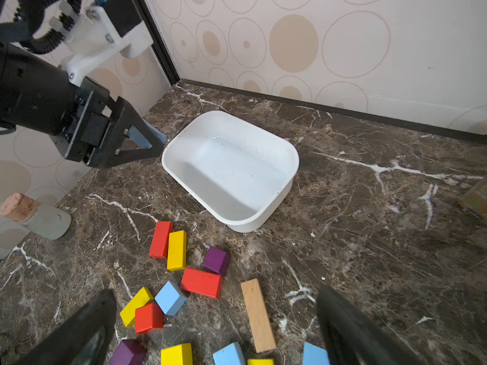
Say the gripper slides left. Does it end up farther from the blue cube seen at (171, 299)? nope
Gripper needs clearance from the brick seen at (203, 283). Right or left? right
